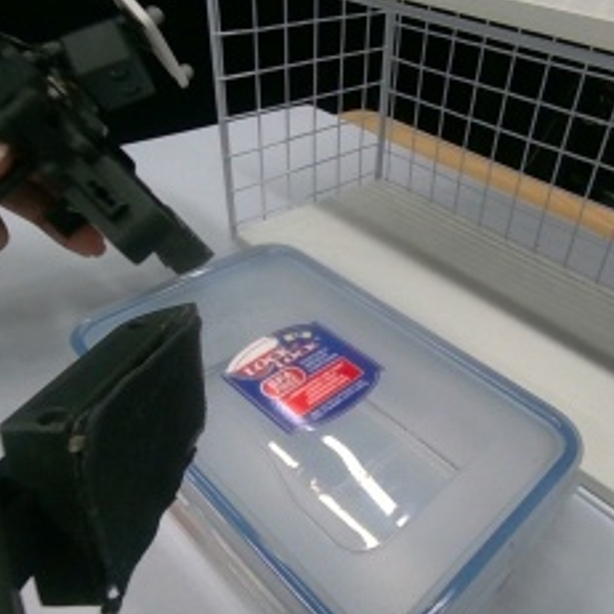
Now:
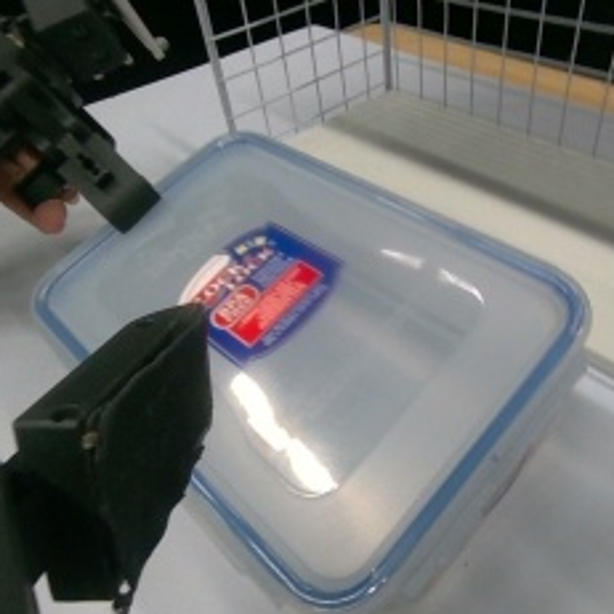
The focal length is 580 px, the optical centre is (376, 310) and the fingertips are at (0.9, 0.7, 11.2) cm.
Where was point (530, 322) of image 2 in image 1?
[535, 446]
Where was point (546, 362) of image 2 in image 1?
[549, 477]
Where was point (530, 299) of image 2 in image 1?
[534, 429]
